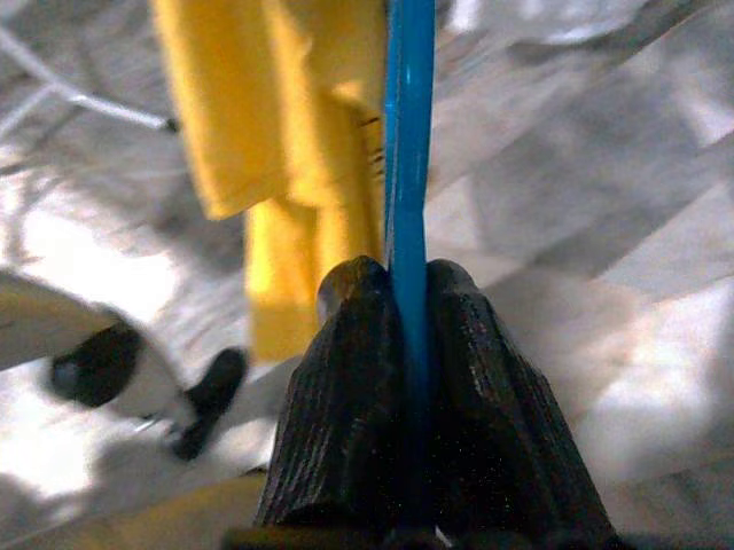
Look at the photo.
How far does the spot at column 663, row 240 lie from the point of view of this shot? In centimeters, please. about 78.5 centimeters
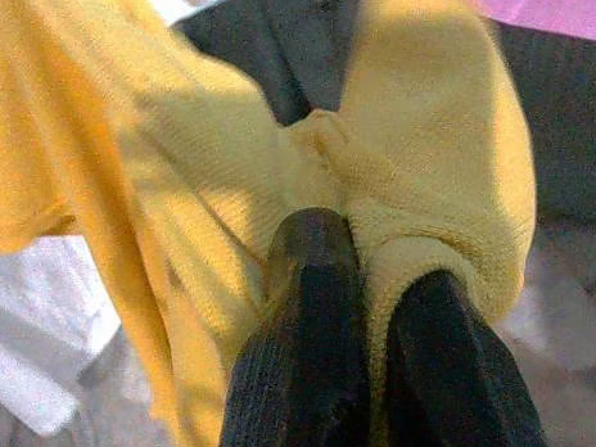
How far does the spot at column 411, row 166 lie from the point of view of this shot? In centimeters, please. about 10.5 centimeters
